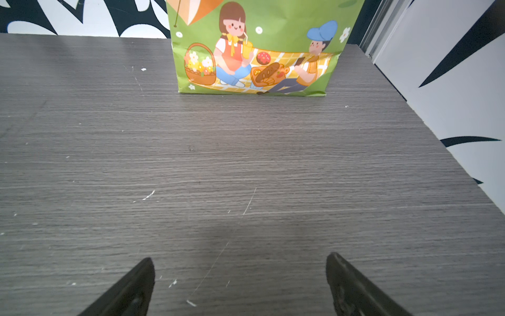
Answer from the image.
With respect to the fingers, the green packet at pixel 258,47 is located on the right.
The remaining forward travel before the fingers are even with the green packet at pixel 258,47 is 0.169 metres.
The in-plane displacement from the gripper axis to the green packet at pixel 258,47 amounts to 0.022 metres to the right and 0.104 metres up.
